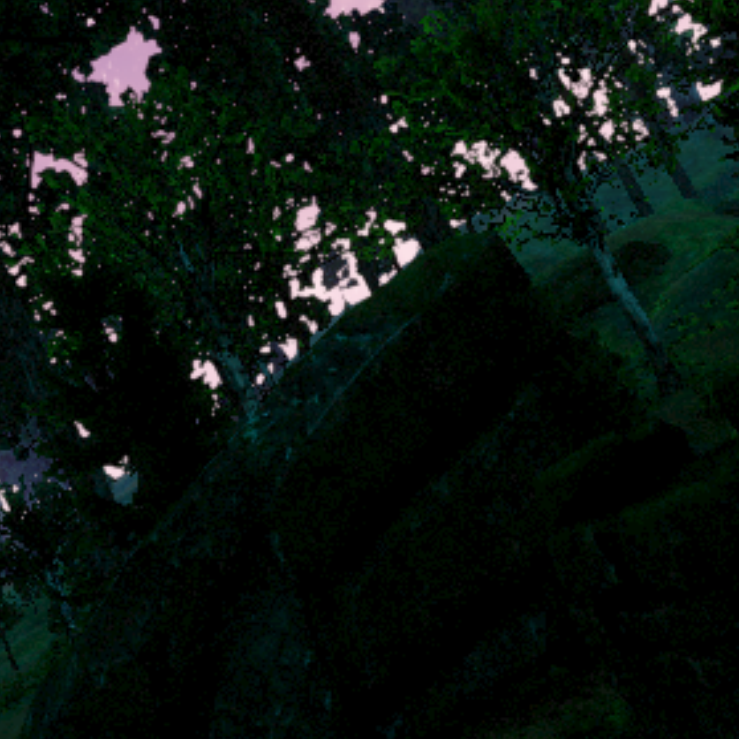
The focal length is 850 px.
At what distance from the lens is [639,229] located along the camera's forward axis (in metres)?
49.2

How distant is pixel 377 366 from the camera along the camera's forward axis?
838cm

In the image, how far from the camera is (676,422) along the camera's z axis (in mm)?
14027

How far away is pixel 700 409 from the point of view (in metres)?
13.5

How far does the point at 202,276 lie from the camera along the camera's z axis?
29840 mm

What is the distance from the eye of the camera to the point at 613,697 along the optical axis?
7.11 metres

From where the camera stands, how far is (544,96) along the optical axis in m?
18.8
